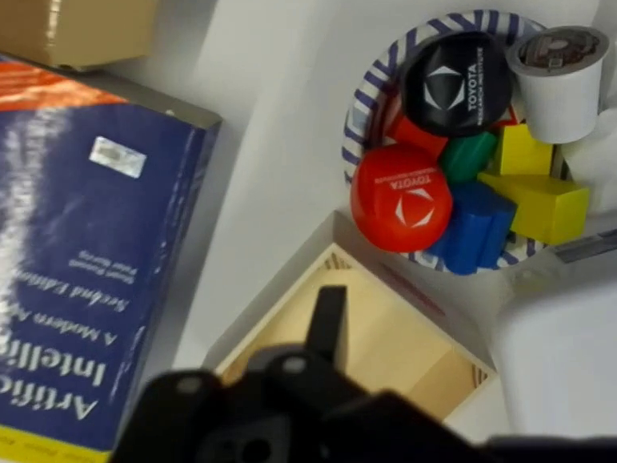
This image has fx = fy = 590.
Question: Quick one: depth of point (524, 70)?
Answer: Close to 29 cm.

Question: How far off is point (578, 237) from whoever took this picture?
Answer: Close to 34 cm.

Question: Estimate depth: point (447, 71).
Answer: Close to 28 cm.

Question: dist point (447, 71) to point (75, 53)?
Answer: Around 18 cm.

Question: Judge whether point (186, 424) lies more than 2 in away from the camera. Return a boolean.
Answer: true

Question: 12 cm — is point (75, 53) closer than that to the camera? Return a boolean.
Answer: false

